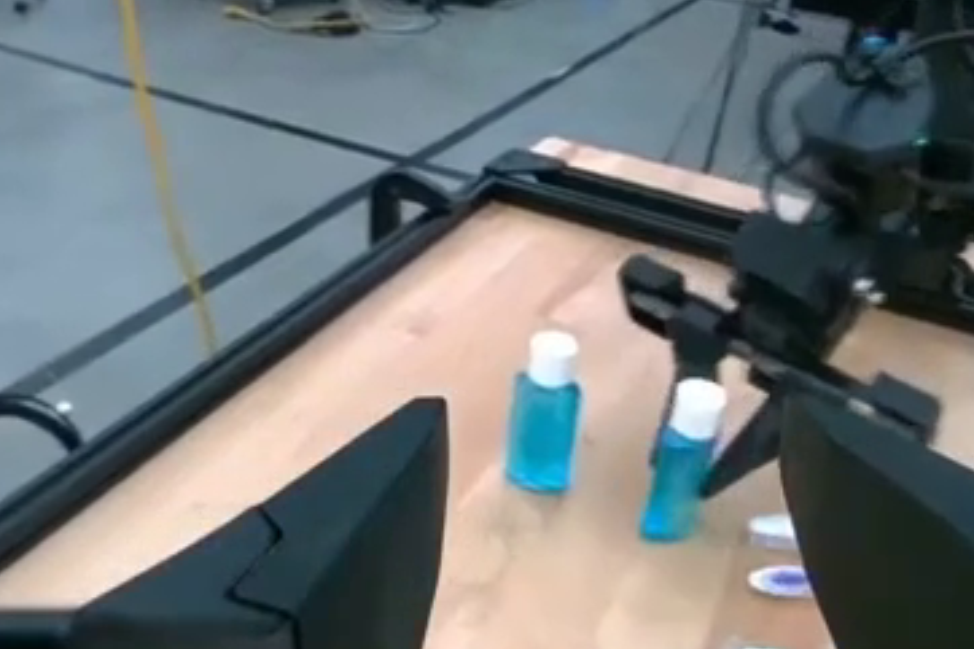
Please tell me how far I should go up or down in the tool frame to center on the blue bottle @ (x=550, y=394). Down by 15.3 centimeters.
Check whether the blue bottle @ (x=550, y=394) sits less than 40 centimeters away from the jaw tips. Yes.
